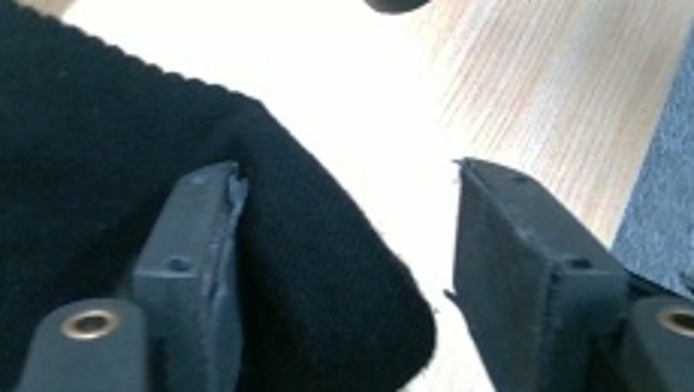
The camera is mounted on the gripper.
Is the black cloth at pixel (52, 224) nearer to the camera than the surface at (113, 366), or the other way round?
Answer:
Closer: the surface at (113, 366)
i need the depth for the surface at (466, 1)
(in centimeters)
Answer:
Maybe 19.5 cm.
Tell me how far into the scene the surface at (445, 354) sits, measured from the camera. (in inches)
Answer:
The depth is 6.0 in.
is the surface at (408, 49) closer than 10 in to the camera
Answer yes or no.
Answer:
yes
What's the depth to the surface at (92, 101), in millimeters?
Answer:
Looks like 88 mm.
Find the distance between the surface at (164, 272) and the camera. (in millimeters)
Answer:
Approximately 67 mm.
